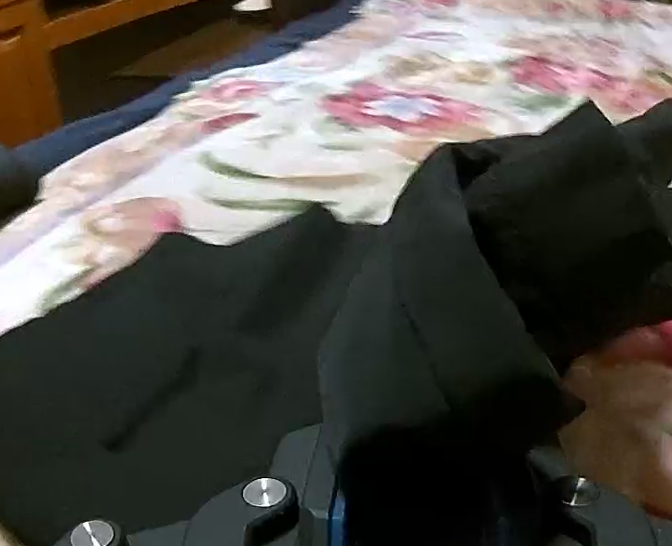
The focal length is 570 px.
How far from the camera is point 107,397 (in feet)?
1.066

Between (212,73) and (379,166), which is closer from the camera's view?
(379,166)

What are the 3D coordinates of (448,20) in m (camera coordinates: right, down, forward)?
(0.276, -0.644, 1.400)

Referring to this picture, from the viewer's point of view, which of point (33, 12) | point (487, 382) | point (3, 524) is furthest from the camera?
point (33, 12)

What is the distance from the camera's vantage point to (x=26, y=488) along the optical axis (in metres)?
0.268

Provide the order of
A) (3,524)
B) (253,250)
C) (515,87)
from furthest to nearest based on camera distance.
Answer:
(515,87), (253,250), (3,524)

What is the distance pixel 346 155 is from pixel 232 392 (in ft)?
1.340

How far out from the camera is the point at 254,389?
34.3 centimetres

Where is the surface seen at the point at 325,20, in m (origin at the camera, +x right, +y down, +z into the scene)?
(-0.043, -0.687, 1.525)

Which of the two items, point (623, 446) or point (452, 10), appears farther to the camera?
point (452, 10)

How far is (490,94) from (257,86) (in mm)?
404

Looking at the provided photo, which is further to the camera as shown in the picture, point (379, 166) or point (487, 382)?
point (379, 166)

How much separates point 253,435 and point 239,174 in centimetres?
40.8

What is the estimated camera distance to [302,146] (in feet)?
2.366

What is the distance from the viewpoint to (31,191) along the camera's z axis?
0.662 meters

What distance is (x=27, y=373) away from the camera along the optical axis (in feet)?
1.072

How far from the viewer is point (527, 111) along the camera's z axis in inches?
31.49

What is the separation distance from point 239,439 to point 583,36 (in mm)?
1286

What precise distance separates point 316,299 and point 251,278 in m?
0.051

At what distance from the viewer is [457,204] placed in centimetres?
8.1

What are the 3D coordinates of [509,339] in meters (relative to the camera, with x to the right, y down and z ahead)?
(0.021, 0.008, 0.069)

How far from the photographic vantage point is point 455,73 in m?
0.992

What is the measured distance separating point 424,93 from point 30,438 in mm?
780
